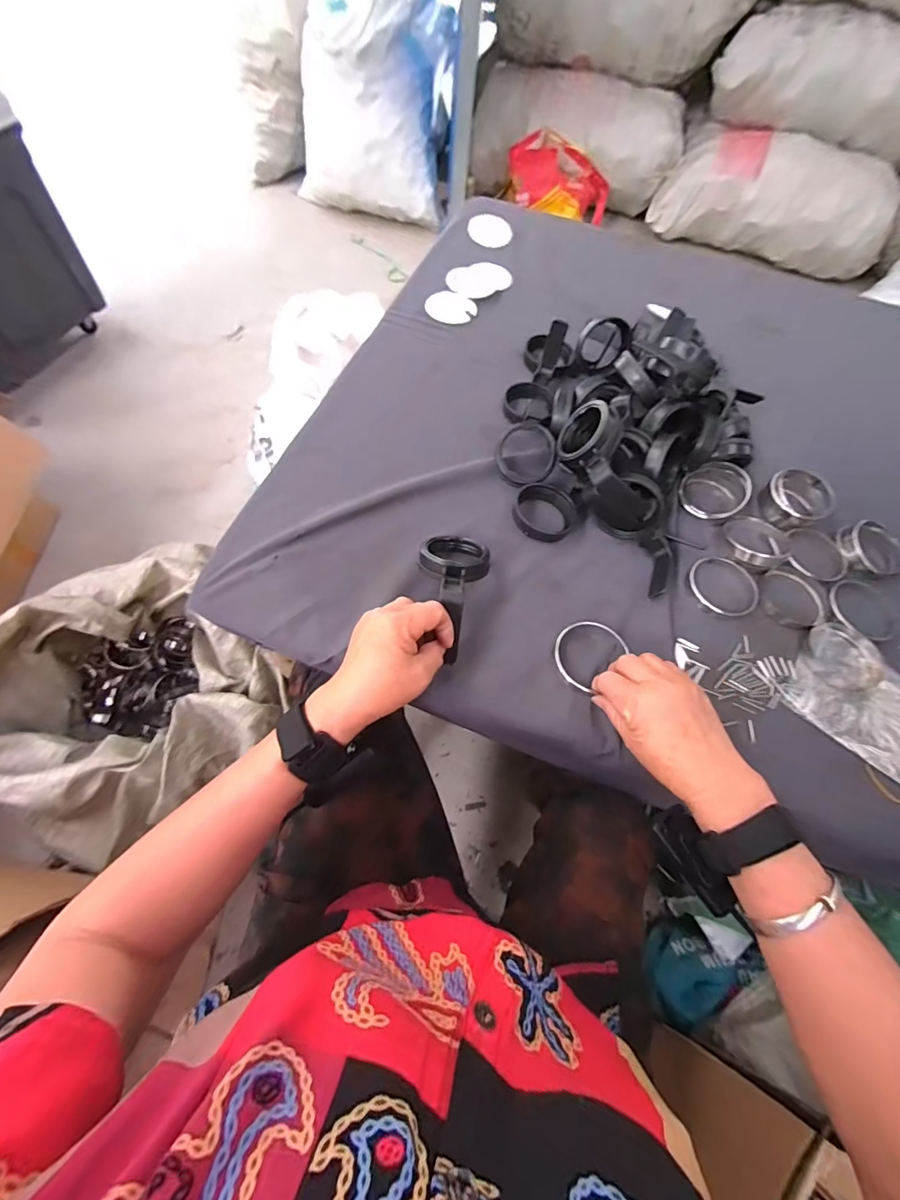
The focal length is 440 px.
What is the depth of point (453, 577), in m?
0.40
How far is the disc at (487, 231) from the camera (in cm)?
81.2
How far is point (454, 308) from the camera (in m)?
0.68
